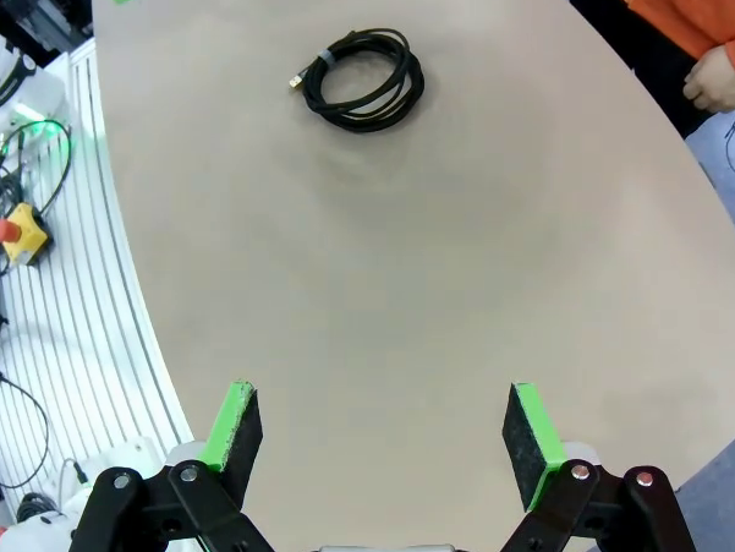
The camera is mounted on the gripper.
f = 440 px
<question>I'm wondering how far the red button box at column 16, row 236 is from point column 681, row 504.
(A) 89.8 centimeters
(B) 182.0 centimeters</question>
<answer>B</answer>
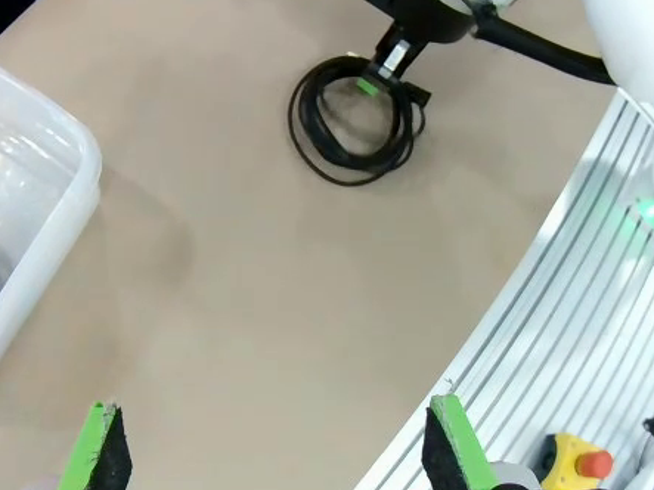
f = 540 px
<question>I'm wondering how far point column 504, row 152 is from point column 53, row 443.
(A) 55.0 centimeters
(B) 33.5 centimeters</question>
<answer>A</answer>
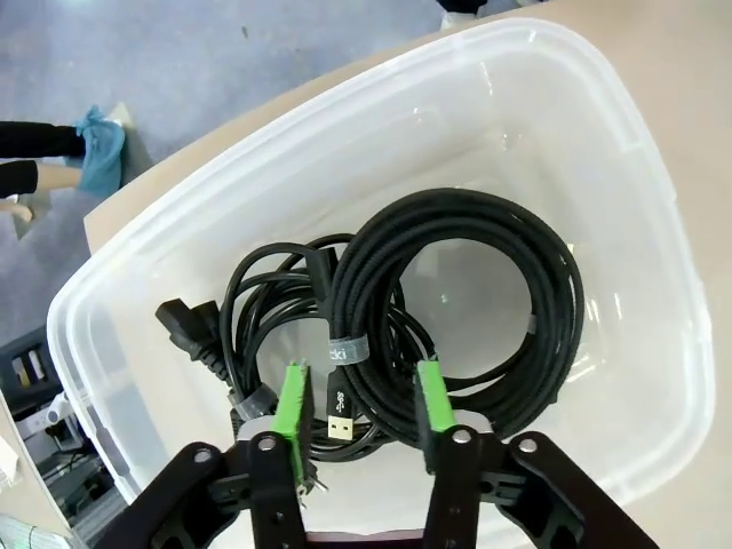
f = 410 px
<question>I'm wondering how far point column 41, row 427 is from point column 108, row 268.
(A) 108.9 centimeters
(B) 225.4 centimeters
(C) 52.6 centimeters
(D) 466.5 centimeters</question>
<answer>A</answer>
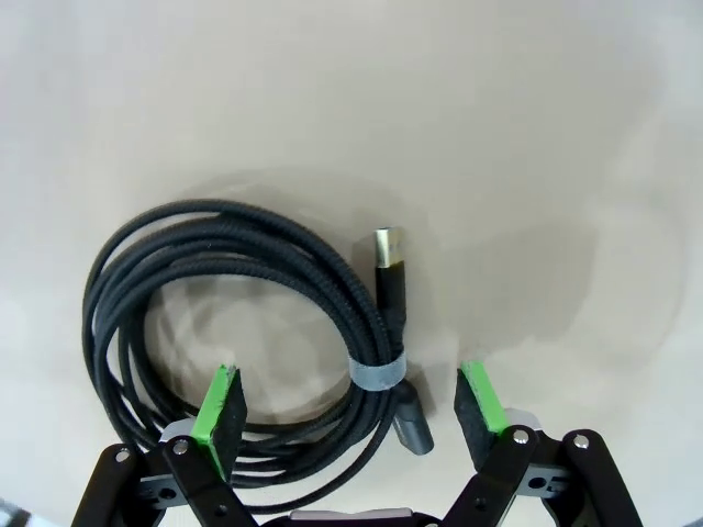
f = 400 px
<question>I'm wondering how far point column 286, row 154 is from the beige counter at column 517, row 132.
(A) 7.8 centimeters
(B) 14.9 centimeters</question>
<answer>A</answer>
